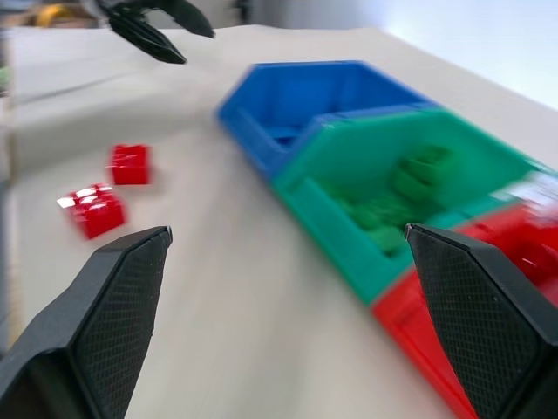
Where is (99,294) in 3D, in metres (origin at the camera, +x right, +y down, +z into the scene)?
(-0.032, 0.016, 0.062)

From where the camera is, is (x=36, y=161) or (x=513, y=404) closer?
(x=513, y=404)

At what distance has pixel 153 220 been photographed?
262 mm

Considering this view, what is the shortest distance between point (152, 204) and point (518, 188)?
267 mm

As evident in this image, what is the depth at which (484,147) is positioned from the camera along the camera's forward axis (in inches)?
11.17

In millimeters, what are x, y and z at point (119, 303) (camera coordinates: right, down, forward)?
(-31, 19, 68)

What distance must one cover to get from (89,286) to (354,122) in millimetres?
234

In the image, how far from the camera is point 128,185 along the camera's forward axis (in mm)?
288

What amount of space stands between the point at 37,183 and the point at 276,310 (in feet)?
0.706

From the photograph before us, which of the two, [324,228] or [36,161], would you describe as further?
[36,161]

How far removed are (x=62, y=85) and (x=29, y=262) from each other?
27.9 cm

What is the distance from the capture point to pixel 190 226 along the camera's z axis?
262 mm

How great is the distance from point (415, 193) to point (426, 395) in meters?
0.177

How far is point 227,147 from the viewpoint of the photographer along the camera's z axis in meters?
0.353

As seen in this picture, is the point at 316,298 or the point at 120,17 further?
the point at 120,17

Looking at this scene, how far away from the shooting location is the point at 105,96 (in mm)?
402

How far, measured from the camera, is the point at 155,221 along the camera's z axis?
26.1 cm

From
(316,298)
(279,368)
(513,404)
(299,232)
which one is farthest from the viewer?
(299,232)

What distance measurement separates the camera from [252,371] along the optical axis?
186mm

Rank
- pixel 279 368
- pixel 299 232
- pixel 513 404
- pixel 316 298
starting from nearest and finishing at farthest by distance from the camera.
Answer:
pixel 513 404 → pixel 279 368 → pixel 316 298 → pixel 299 232

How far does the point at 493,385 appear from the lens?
0.213 ft

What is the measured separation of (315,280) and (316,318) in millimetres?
30

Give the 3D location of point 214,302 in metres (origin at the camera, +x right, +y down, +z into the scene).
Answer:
(-0.037, 0.059, 0.215)
